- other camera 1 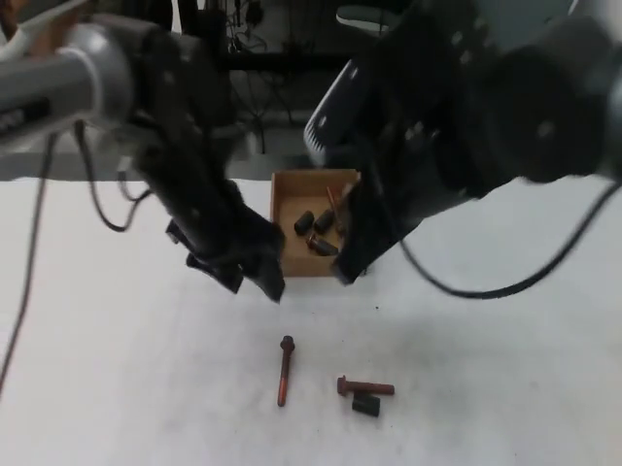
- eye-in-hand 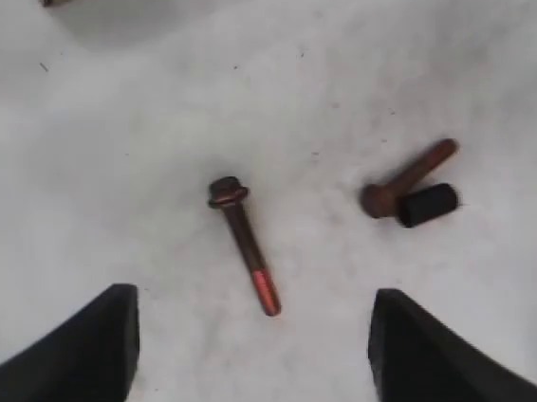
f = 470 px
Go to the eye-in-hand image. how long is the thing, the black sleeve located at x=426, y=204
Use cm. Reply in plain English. around 3.8 centimeters
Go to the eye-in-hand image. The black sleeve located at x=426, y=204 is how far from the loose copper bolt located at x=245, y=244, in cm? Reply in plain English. Around 10.4 centimeters, point to point.
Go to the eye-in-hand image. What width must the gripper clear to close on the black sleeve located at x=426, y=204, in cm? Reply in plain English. roughly 1.8 centimeters
